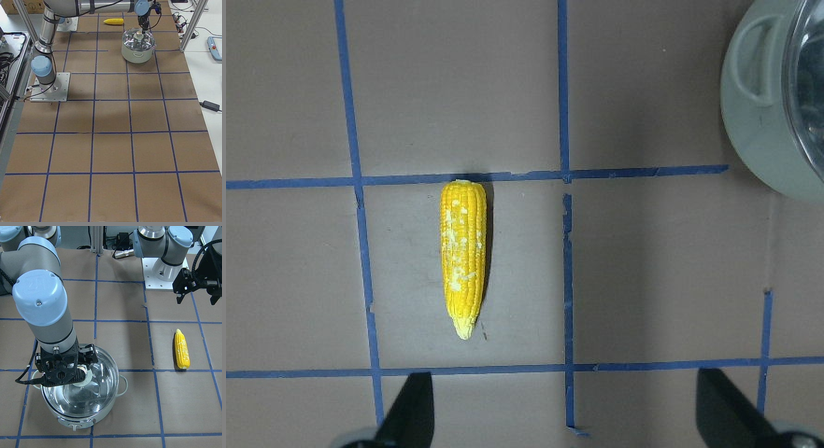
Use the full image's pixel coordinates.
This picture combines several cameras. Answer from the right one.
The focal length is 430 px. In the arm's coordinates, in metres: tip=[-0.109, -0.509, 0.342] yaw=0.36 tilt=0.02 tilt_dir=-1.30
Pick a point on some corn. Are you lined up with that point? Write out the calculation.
Corn: pixel (464, 257)
Spot straight below the gripper: (540, 235)
Gap right in the image ≈ -0.083 m
Gap up in the image ≈ -0.015 m
Image right, in the arm's axes = (cos(yaw), sin(yaw)) = (cos(0.36), sin(0.36)) = (0.936, 0.352)
Image up, in the arm's axes = (-sin(yaw), cos(yaw)) = (-0.352, 0.936)
Move = gap right · image right + gap up · image up = -0.083 · (0.936, 0.352) + (-0.015) · (-0.352, 0.936) = (-0.072, -0.043) m
New position = tip + move = (-0.109, -0.509) + (-0.072, -0.043) = (-0.181, -0.552) m
Distance to move = √((-0.072)² + (-0.043)²) = 0.084 m
Lined up (within 0.02 m)? 0.084 ≥ 0.02, so no
